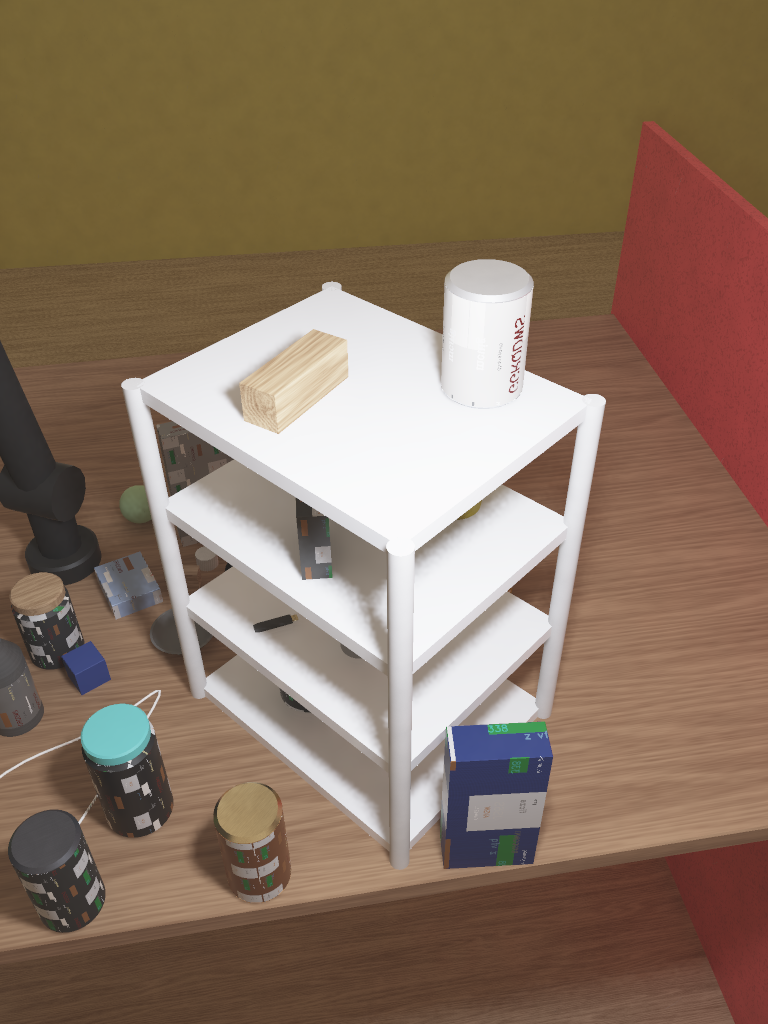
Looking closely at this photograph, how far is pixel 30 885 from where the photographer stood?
0.858 m

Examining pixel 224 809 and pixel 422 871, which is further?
pixel 422 871

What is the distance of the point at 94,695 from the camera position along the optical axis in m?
1.143

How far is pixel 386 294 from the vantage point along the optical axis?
3805 mm

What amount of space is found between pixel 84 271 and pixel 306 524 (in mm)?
3556

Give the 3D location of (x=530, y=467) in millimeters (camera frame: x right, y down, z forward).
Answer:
(234, -71, 1483)

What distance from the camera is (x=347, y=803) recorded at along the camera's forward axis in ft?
3.308

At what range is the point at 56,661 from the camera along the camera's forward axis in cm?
116.0

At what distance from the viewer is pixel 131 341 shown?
3534mm

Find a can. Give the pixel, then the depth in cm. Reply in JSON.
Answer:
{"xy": [57, 870], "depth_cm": 84.8}

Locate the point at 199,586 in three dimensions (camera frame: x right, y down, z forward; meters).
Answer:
(-0.255, 0.103, 1.281)

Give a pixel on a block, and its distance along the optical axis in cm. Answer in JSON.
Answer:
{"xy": [294, 381], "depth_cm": 78.5}

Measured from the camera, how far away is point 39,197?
3.839 m

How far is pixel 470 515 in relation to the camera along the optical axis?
0.926m

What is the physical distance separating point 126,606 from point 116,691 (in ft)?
0.428

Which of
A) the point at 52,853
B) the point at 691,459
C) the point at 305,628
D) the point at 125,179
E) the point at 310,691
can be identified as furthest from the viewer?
the point at 125,179

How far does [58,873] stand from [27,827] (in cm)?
5.5

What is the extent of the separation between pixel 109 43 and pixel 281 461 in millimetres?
3376

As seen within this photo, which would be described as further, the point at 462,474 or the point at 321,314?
the point at 321,314
